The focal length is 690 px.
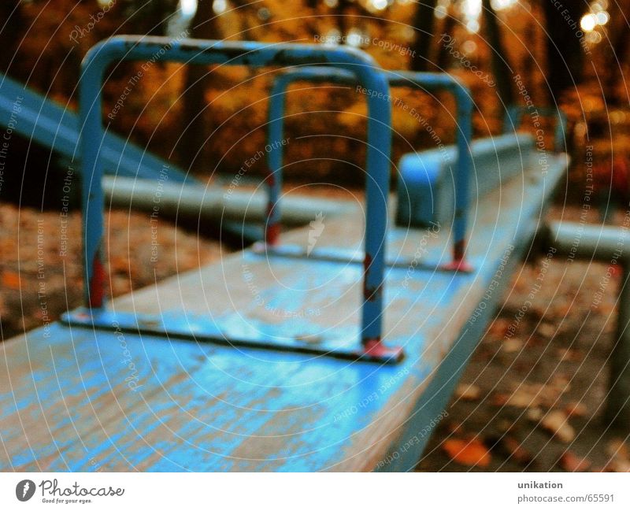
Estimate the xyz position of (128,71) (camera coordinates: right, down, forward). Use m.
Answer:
(-1.62, -1.60, 6.02)

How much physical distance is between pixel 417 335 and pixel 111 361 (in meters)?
0.58

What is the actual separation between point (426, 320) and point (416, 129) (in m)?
6.49

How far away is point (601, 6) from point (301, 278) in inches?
178

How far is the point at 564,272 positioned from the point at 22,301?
429 centimetres

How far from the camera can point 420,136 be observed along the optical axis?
8.41 meters

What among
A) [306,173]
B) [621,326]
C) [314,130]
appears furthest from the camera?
[306,173]

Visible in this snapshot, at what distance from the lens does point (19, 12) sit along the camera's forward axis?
5121 mm

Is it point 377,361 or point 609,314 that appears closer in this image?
point 377,361

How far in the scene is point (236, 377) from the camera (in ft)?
3.78

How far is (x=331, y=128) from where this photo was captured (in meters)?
7.41

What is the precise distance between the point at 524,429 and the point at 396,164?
4.32 meters

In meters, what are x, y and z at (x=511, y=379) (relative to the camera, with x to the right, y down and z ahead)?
(0.89, 0.56, 3.15)

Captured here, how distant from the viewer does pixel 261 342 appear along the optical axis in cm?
131

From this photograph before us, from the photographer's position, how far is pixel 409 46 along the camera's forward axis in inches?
277

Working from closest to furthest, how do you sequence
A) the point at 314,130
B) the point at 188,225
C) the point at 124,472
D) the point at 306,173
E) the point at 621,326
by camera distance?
1. the point at 124,472
2. the point at 621,326
3. the point at 188,225
4. the point at 314,130
5. the point at 306,173

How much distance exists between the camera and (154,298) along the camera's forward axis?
5.20 feet

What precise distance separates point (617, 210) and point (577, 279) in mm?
4137

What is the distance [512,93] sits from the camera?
7449mm

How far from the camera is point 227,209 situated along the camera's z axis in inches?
121

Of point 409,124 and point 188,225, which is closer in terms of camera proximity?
point 188,225

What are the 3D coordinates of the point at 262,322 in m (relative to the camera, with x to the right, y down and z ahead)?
(-0.11, 0.14, 1.44)

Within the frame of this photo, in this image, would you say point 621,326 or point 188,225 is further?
point 188,225
